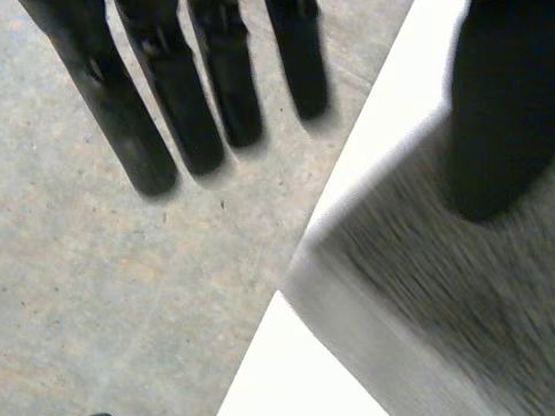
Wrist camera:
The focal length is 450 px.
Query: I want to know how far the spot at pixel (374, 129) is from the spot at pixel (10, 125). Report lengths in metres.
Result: Roughly 0.376 metres.
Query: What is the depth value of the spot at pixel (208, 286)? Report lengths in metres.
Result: Roughly 0.514 metres.
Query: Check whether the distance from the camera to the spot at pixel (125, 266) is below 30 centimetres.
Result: Nope.
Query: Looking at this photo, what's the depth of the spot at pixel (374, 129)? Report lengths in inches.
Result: Roughly 18.0 inches.
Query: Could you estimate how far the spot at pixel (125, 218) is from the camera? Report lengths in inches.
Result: Roughly 19.5 inches.
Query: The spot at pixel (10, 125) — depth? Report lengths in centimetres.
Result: Roughly 47.3 centimetres.
